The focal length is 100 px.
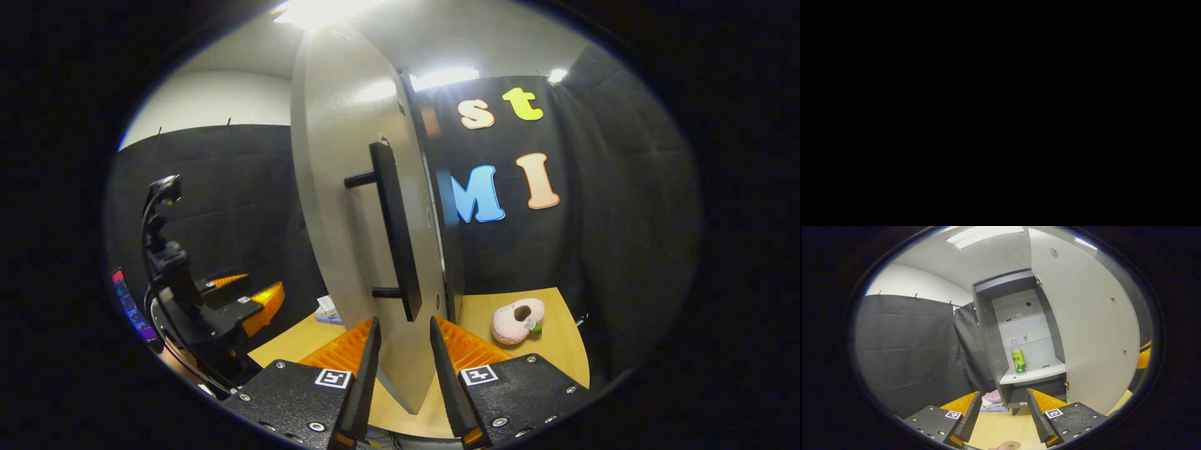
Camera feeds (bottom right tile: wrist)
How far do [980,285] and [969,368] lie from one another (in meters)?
1.074

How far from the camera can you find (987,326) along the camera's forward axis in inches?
22.98

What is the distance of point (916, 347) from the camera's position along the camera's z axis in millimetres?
762

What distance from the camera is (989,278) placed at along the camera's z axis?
0.501 meters

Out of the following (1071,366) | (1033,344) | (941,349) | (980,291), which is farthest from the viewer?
(941,349)

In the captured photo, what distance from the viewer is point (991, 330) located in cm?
63.2

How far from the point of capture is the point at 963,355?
1231mm

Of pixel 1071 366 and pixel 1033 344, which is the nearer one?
pixel 1071 366

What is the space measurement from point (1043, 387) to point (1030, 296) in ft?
2.776

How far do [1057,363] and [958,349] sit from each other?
1.182 meters

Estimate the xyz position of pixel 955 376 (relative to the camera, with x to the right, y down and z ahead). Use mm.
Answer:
(-550, 519, 1052)

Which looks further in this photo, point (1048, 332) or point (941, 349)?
point (941, 349)

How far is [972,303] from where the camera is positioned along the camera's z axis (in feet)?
4.607

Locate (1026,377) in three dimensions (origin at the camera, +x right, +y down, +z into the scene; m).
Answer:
(0.139, 0.234, 0.486)

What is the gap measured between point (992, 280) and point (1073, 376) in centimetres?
72.4

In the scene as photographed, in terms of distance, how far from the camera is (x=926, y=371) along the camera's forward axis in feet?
2.544

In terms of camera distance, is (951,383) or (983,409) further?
(951,383)

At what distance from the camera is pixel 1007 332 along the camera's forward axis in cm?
79.6

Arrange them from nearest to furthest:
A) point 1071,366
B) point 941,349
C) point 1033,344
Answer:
point 1071,366 → point 1033,344 → point 941,349

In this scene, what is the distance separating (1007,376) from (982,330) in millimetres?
347

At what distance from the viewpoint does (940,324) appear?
114.7 centimetres

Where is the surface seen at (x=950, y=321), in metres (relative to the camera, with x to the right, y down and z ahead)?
(-0.745, -0.308, 1.321)

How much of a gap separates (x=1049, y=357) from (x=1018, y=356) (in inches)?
13.50
